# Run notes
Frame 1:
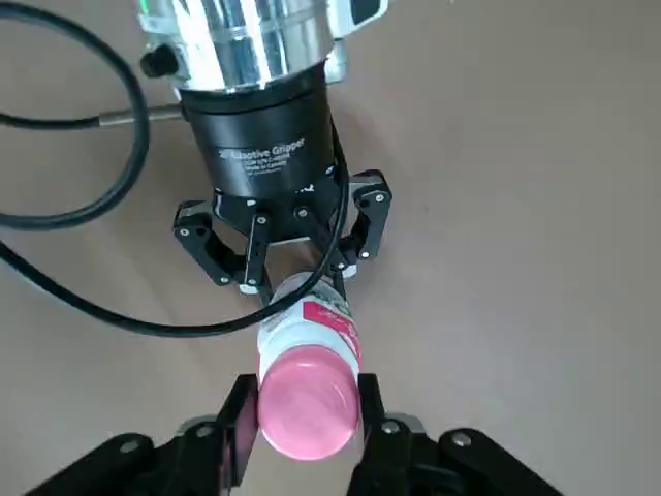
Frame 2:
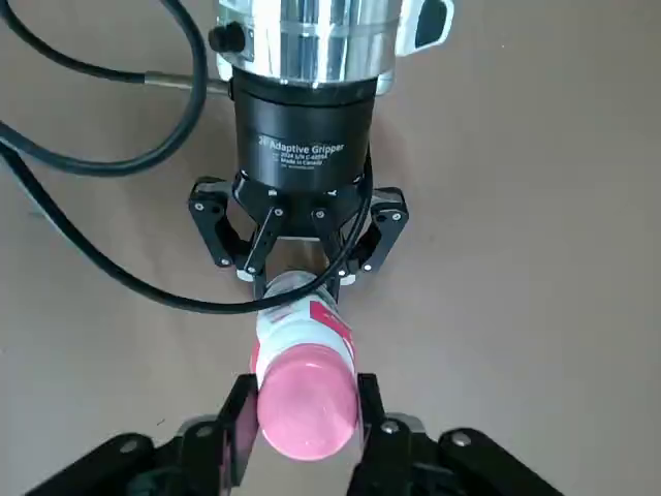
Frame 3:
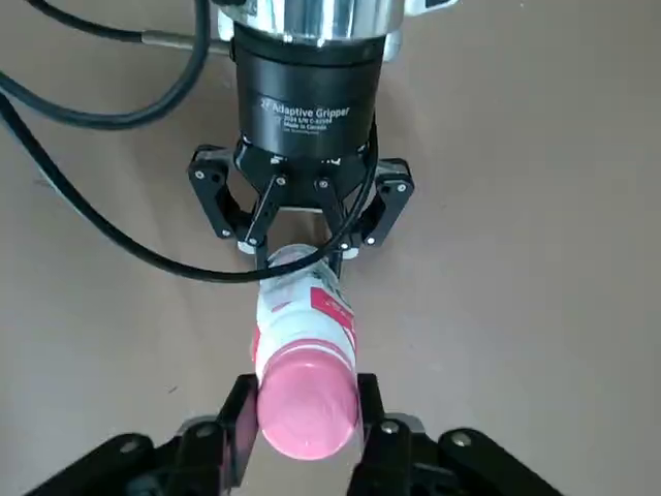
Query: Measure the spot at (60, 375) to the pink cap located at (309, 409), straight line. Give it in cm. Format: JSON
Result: {"result_cm": 31.0}
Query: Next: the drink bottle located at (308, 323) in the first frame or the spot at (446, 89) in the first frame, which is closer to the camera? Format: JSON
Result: {"result": "drink bottle located at (308, 323) in the first frame"}
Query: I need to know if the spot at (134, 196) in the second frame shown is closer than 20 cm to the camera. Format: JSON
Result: {"result": false}
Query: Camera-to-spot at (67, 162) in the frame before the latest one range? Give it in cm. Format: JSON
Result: {"result_cm": 15.2}
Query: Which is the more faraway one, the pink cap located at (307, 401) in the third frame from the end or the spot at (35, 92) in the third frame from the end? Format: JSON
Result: {"result": "spot at (35, 92) in the third frame from the end"}
